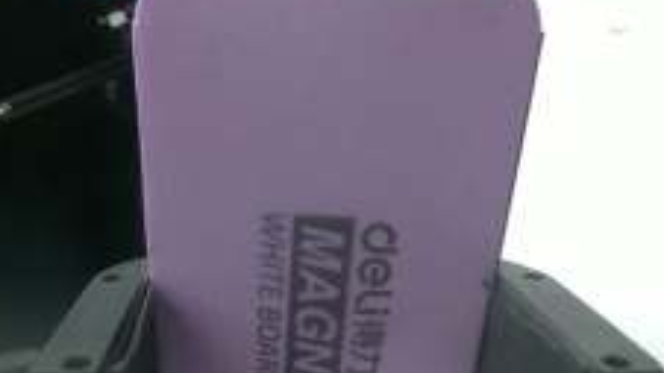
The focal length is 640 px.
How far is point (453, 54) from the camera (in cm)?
7.6
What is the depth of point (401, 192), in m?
0.081
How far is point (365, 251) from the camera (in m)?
0.083
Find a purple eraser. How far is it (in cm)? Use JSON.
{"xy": [339, 71], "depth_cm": 7.7}
